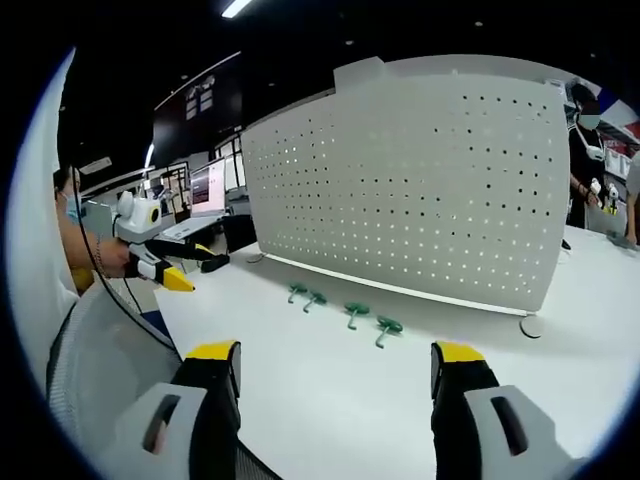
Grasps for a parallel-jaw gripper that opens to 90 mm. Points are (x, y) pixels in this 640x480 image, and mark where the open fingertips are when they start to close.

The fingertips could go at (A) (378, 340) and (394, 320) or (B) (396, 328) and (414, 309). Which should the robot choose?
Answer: A

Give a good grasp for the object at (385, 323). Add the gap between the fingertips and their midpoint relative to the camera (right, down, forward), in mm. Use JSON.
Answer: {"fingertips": [[376, 341], [396, 319]], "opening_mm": 57, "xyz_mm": [82, 125, 291]}

